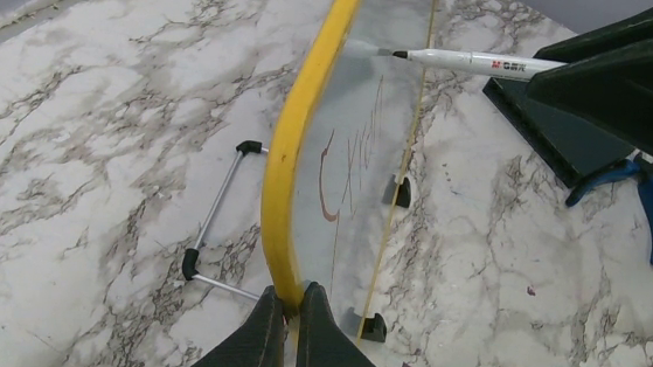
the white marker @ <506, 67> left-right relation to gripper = Right
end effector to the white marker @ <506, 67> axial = 0.11 m
